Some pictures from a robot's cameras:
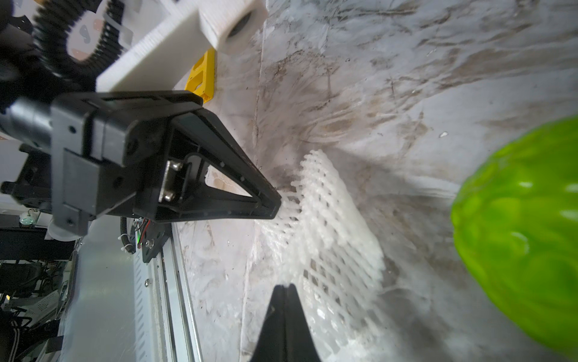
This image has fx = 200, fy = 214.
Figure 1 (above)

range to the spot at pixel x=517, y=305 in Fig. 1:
61 mm
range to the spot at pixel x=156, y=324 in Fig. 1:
255 mm
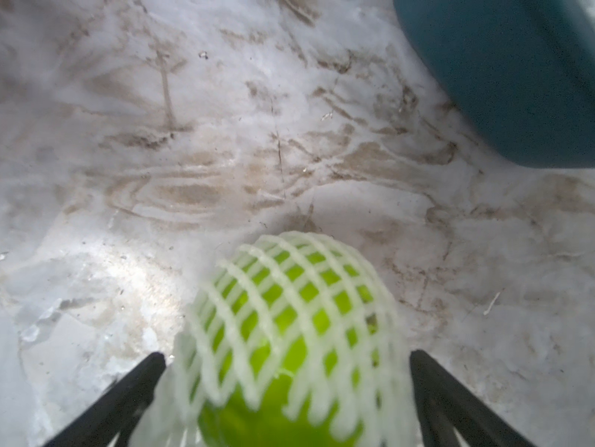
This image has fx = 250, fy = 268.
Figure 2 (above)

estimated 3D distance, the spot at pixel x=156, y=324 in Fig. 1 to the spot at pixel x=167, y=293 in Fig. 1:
34 mm
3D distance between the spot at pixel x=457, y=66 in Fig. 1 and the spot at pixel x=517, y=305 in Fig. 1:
127 mm
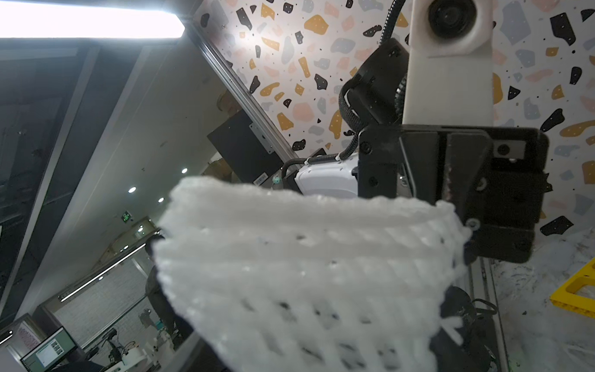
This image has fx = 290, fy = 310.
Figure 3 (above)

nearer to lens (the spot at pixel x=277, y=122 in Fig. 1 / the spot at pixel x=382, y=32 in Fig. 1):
The spot at pixel x=382, y=32 in Fig. 1
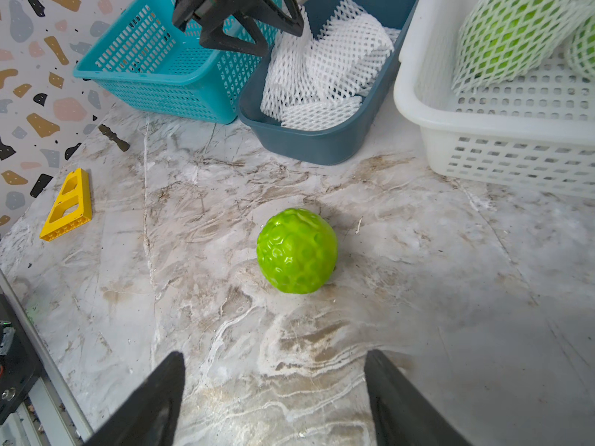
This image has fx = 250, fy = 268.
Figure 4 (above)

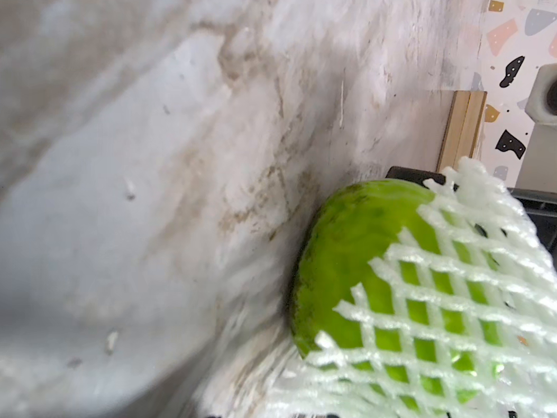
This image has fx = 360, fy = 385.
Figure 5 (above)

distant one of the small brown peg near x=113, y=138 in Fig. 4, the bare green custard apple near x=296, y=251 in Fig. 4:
The small brown peg
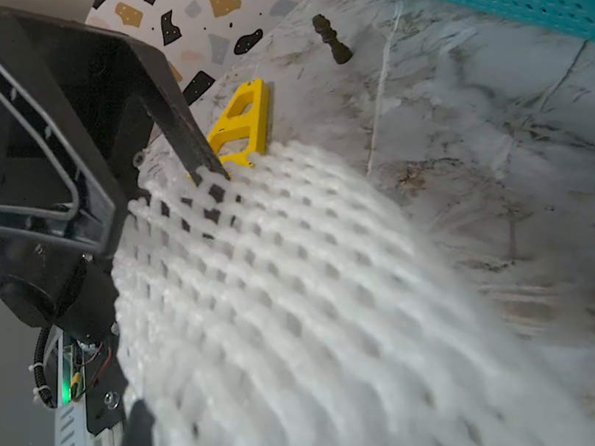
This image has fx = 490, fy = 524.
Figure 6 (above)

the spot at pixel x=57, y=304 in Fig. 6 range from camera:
411 mm
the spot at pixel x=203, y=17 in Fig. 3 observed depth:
811 mm
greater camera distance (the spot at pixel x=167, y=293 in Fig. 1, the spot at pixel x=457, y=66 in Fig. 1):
The spot at pixel x=167, y=293 in Fig. 1
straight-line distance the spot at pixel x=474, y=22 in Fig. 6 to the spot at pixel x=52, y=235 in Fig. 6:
420 mm
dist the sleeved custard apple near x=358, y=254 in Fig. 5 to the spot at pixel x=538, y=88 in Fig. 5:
195 mm
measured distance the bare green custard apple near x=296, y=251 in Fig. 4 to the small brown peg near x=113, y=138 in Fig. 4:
433 mm
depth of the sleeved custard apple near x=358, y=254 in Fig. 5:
101 mm
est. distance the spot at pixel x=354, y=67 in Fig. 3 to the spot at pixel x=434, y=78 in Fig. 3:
587 mm
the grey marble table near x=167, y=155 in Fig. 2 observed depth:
116 mm
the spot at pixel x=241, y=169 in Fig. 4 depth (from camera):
346 mm
